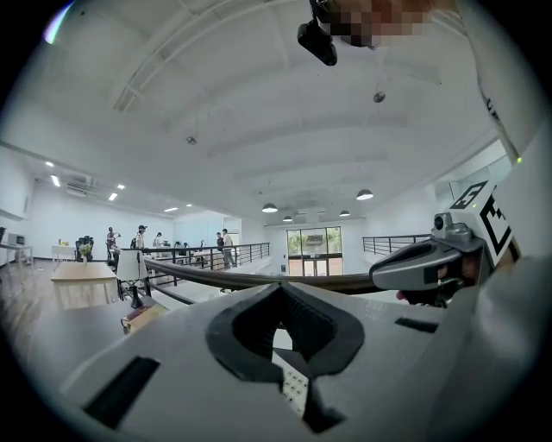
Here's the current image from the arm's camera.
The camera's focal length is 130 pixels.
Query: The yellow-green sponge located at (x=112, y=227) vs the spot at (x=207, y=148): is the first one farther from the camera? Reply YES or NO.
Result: I can't tell, because I don't see any yellow-green sponge.
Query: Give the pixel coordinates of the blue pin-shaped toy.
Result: I can't see the blue pin-shaped toy here.
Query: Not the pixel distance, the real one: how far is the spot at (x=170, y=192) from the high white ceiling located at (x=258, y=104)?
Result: Roughly 2.74 m.
